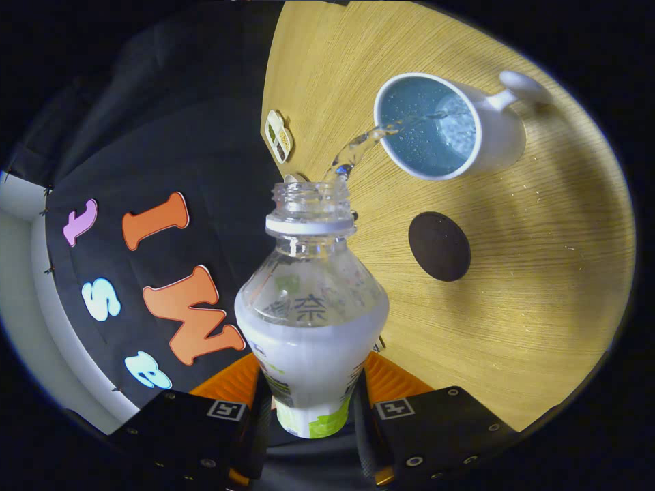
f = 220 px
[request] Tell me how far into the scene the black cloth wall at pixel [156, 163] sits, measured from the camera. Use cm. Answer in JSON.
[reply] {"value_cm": 63.0}
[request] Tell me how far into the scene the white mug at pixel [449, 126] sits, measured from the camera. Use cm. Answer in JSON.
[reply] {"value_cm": 18.1}
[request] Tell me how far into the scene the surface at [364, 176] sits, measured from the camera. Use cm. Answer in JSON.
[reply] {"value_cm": 36.4}
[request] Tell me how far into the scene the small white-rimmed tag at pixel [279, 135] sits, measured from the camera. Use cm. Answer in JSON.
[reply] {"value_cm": 52.9}
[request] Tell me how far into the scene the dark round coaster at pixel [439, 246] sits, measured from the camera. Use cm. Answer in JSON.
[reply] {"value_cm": 29.3}
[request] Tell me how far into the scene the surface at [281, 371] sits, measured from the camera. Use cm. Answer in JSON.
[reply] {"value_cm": 7.8}
